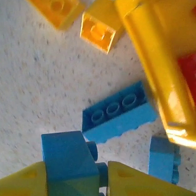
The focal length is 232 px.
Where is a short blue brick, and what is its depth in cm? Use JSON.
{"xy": [163, 158], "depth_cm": 18.7}
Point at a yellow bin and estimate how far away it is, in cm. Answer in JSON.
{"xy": [150, 58], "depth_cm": 16.7}
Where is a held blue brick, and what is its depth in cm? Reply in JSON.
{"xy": [68, 154], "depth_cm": 9.3}
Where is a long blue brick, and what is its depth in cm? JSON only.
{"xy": [118, 113], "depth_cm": 19.7}
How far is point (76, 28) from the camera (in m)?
0.22
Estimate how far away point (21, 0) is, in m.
0.24
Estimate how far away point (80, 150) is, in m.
0.10
